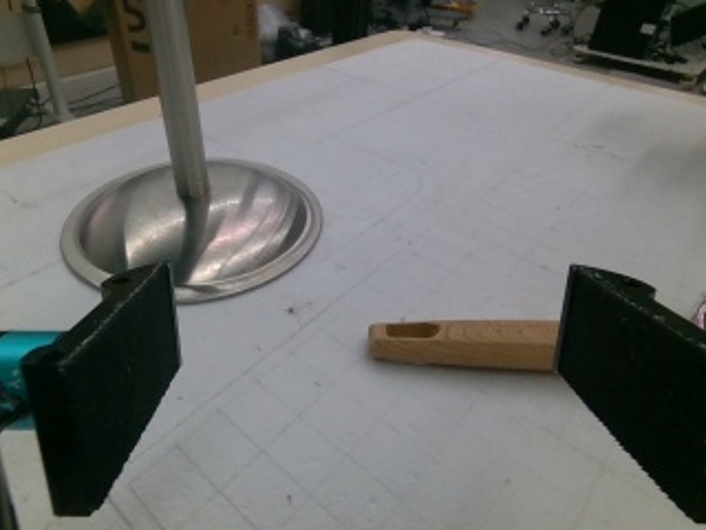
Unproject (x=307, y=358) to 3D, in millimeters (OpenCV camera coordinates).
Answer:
(-20, 41, 208)

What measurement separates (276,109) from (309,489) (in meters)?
0.348

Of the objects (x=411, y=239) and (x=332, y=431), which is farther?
(x=411, y=239)

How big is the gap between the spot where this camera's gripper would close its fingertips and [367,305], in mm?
124

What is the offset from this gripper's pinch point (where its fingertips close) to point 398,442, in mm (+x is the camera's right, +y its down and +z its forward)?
(15, 59, 67)

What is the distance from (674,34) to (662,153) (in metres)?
0.090

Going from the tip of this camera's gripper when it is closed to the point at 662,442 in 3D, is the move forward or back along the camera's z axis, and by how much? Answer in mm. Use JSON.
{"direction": "back", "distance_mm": 39}

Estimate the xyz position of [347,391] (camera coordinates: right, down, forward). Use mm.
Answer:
(-3, 52, 196)

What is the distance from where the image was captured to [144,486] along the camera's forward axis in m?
0.157

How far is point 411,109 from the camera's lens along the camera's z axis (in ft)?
1.476

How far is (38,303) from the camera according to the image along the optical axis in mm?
218

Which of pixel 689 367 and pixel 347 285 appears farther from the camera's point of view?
pixel 347 285

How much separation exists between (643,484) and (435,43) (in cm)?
60.4

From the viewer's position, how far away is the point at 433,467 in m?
0.174

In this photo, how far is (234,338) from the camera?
213 mm

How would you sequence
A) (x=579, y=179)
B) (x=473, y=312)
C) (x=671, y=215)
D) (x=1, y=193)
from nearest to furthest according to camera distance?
(x=473, y=312) < (x=1, y=193) < (x=671, y=215) < (x=579, y=179)

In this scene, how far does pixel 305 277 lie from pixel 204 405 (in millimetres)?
89

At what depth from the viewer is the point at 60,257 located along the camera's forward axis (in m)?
0.246

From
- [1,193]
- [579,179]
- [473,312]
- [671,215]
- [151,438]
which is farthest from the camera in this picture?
[579,179]

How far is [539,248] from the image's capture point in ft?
0.948

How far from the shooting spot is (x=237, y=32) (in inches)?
61.19

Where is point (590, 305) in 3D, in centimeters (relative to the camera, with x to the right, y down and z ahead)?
(4.4, 0.8, 9.3)

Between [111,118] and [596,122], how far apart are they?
0.435m

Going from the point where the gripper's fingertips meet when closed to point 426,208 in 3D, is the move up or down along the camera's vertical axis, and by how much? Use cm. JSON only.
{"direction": "up", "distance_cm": 4.4}

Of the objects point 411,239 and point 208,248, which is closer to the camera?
point 208,248

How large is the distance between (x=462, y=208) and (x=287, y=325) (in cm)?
15.3

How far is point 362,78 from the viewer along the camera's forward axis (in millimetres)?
514
